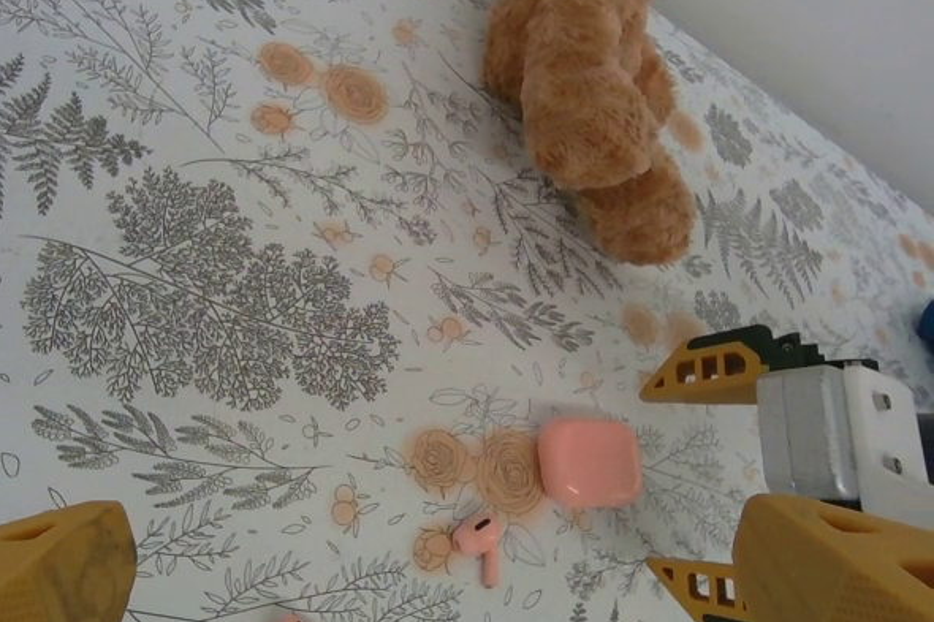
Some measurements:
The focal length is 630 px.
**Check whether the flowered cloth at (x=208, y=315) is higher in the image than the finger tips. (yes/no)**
Yes.

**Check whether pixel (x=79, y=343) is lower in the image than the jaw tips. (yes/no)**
No.

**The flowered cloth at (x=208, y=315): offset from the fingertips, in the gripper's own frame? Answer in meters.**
Left by 0.09 m / down by 0.05 m / forward by 0.17 m.

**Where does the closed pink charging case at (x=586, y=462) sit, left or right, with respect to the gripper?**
Right.

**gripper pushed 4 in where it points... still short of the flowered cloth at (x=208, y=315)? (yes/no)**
Yes.

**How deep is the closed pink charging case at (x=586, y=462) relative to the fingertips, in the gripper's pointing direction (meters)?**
About 0.17 m.

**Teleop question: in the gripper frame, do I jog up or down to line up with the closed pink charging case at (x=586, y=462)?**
Down.

